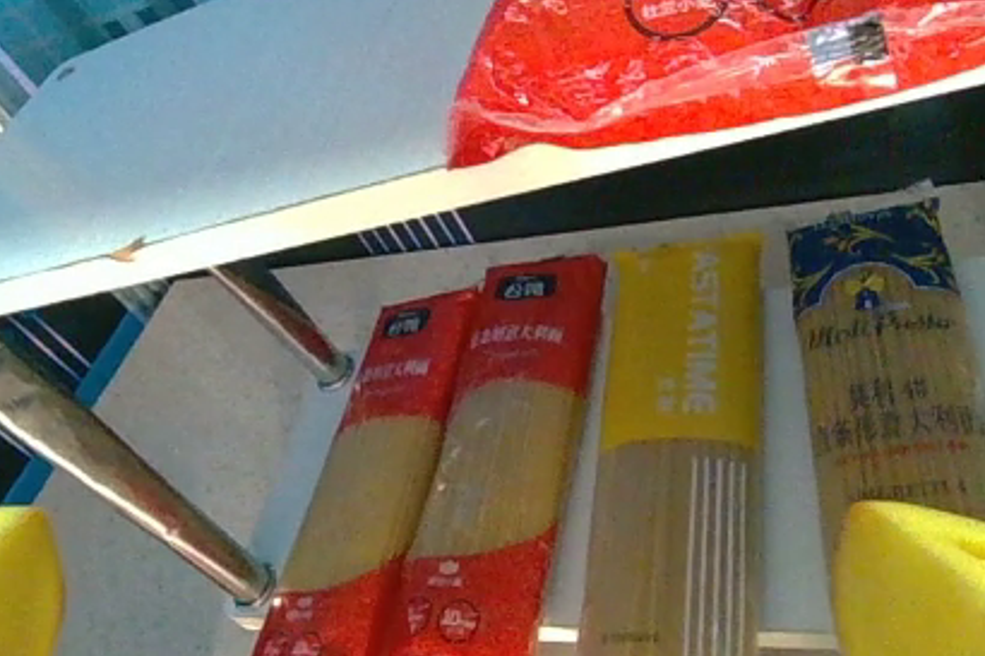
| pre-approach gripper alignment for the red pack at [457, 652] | 0.01 m right, 0.31 m down. |
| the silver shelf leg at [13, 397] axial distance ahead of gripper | 0.30 m. |
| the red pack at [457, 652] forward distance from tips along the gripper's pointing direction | 0.23 m. |
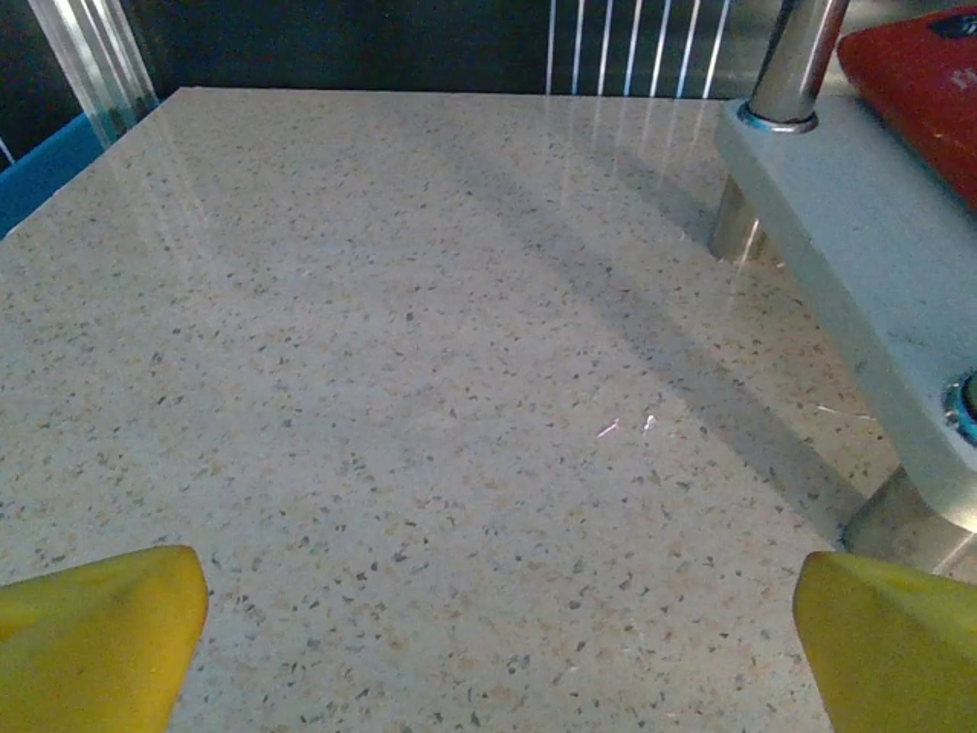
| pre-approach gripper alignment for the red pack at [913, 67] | 0.16 m right, 0.07 m up. |
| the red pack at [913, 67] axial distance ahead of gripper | 0.18 m. |
